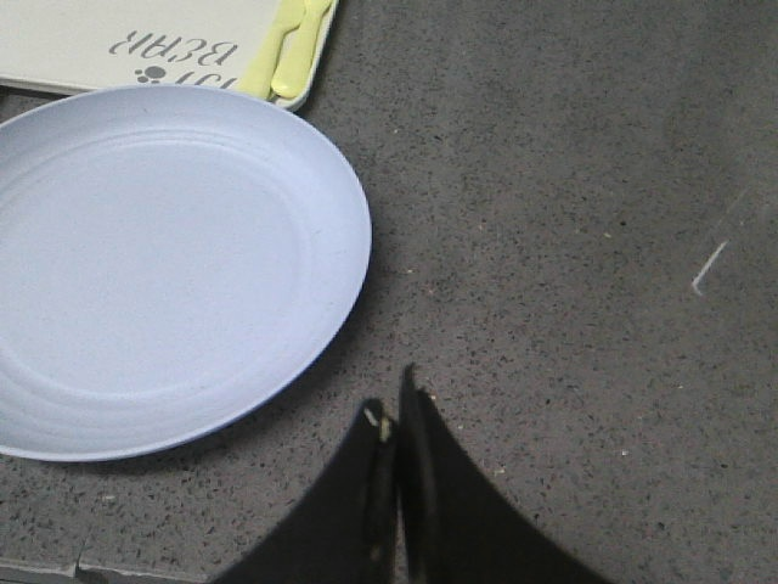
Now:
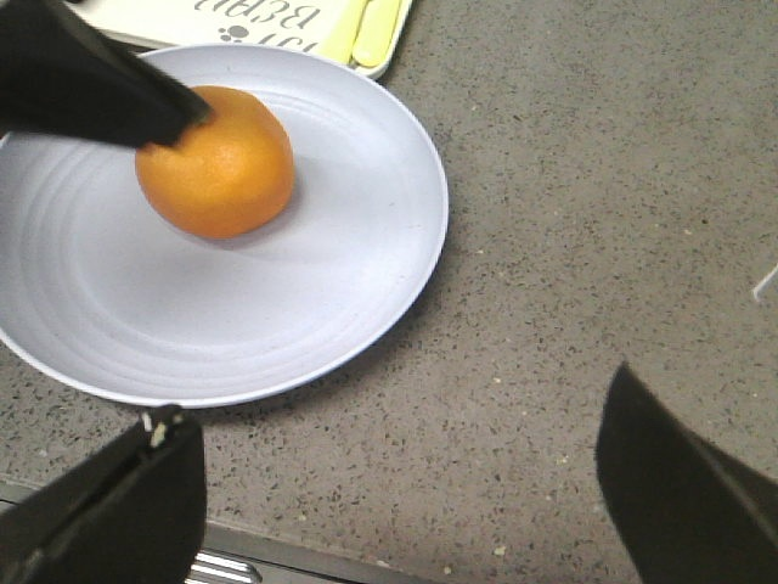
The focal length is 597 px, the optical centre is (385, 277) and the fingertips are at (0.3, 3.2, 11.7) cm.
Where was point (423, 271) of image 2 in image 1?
[349, 297]
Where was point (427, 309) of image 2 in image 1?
[360, 333]
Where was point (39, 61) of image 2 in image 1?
out of view
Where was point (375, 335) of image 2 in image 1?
[302, 365]
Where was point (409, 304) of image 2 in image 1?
[336, 331]
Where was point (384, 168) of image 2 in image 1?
[309, 196]
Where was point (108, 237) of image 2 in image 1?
[28, 290]
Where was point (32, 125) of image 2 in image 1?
out of view
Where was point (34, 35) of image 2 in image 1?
out of view
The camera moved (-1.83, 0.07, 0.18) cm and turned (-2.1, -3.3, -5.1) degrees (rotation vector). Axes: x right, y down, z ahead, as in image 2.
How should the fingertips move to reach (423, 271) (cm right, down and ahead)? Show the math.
Match in image 1: (349, 297)
Lens distortion: small
Without the rotation = (349, 297) rotated by (2.1, 3.3, 5.1) degrees = (383, 273)
Parallax in x = 383 − 423 = -40 px
Pixels from centre = 383 − 385 = -2 px
Depth = (focal length × move right − pixels from centre × move ahead) ÷ parallax = (597 × (-1.83) − (-2) × 0.18) ÷ (-40) = (-1092.51 − (-0.36)) ÷ (-40) = -1092.15 ÷ (-40) = 27.3 cm
Right of the camera = (x − centre x) × depth ÷ focal length = (423 − 385) × 27.3 ÷ 597 = 1.7 cm
Down from the camera = (y − centre y) × depth ÷ focal length = (271 − 277) × 27.3 ÷ 597 = -0.3 cm
Offset = (right, down, depth) − fingertips = (1.7, -0.3, 27.3) − (0.3, 3.2, 11.7) = (1.4, -3.5, 15.6) cm
Between the fingers? no
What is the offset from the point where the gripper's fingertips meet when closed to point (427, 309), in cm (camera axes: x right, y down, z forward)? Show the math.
Match in image 1: (360, 333)
Lens distortion: small
Without the rotation = (360, 333) rotated by (2.1, 3.3, 5.1) degrees = (390, 310)
Parallax in x = 390 − 427 = -37 px
Pixels from centre = 390 − 385 = 5 px
Depth = (focal length × move right − pixels from centre × move ahead) ÷ parallax = (597 × (-1.83) − 5 × 0.18) ÷ (-37) = (-1092.51 − 0.9) ÷ (-37) = -1093.41 ÷ (-37) = 29.6 cm
Right of the camera = (x − centre x) × depth ÷ focal length = (427 − 385) × 29.6 ÷ 597 = 2.1 cm
Down from the camera = (y − centre y) × depth ÷ focal length = (309 − 277) × 29.6 ÷ 597 = 1.6 cm
Offset = (right, down, depth) − fingertips = (2.1, 1.6, 29.6) − (0.3, 3.2, 11.7) = (1.8, -1.6, 17.9) cm
Between the fingers? no
